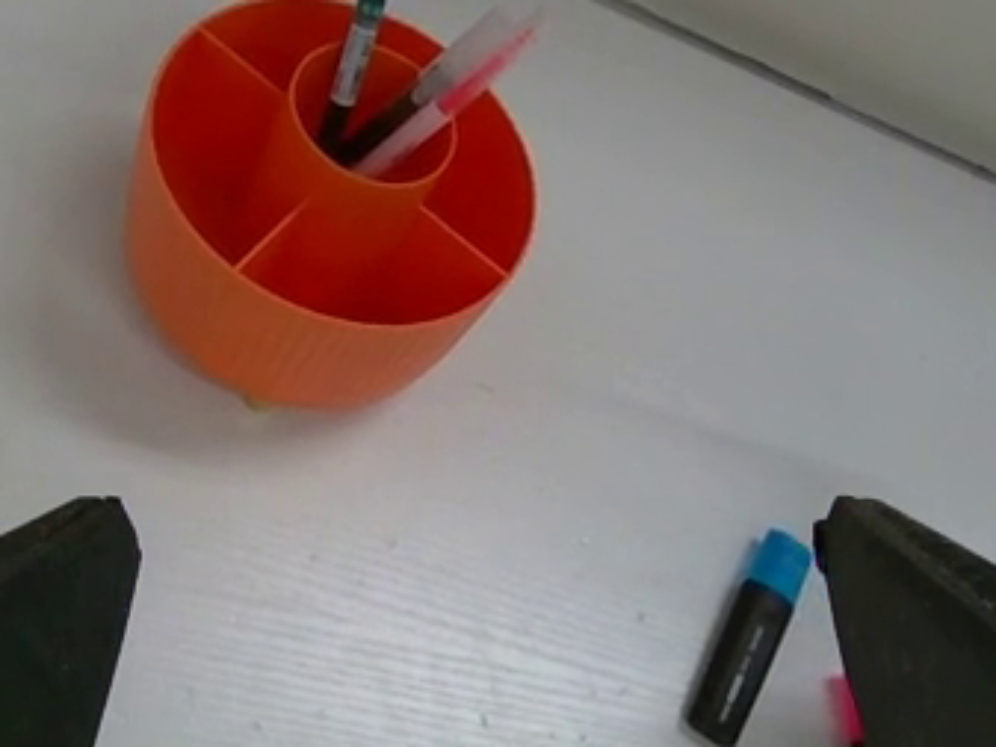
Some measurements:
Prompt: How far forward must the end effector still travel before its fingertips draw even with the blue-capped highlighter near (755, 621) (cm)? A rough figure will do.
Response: 16

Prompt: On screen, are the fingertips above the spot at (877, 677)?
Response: yes

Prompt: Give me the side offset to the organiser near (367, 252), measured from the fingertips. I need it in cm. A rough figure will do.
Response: 5 left

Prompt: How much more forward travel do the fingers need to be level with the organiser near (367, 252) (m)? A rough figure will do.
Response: 0.23

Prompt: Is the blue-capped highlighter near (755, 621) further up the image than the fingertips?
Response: no

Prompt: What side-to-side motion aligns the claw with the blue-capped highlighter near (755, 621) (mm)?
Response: 109 right

